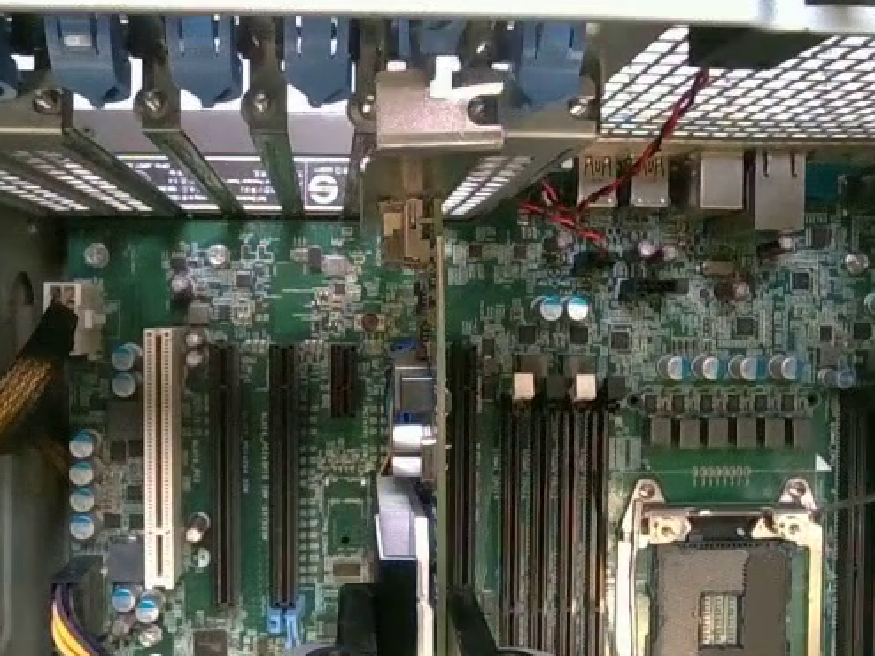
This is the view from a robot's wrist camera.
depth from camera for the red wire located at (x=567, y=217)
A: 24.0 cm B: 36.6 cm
A
